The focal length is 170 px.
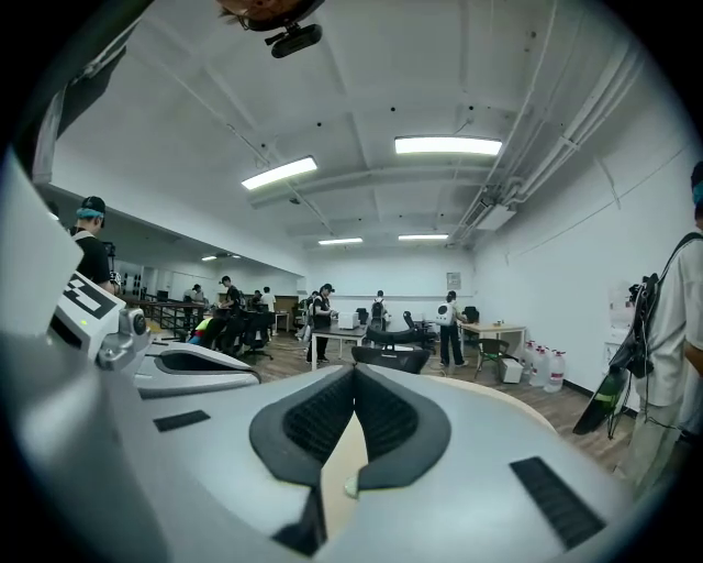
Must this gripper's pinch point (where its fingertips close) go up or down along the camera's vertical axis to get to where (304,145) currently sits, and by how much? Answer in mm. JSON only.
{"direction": "up", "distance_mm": 2241}

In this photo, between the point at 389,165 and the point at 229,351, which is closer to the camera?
the point at 229,351

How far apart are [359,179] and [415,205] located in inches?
54.93

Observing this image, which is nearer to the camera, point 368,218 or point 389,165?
point 389,165

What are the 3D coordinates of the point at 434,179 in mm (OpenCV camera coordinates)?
(1296, -1715, 2342)

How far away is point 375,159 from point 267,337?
11.717 feet

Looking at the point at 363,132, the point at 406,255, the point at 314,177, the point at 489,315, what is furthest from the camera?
the point at 406,255

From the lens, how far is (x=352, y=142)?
6.872 feet

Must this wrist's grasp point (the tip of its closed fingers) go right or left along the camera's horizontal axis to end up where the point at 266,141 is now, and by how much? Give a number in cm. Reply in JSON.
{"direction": "left", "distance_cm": 138.0}

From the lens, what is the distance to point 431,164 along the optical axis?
7.341 feet

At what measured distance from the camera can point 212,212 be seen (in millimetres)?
2268

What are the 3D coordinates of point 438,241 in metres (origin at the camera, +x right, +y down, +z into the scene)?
(2.325, -1.180, 4.319)

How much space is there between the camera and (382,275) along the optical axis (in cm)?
475.7

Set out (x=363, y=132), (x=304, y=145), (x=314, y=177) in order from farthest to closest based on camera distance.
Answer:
(x=314, y=177)
(x=304, y=145)
(x=363, y=132)

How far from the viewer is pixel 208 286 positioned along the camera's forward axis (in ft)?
14.548

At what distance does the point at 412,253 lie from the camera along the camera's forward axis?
4.647m

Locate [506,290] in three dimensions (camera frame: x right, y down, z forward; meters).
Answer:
(3.072, 0.153, 2.697)

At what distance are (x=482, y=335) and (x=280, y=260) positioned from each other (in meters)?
4.784

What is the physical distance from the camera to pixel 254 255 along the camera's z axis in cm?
329.9

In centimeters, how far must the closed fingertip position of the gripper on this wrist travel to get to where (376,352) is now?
97.6

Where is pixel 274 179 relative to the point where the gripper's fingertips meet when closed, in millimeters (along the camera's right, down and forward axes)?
(-1088, -1435, 1769)

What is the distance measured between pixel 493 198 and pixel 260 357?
5056mm

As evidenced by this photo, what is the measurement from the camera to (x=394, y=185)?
2.654 metres

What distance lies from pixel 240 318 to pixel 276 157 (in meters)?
2.655

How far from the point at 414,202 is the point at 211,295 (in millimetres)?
6493

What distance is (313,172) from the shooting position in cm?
267.3

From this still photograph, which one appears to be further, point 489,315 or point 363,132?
point 489,315
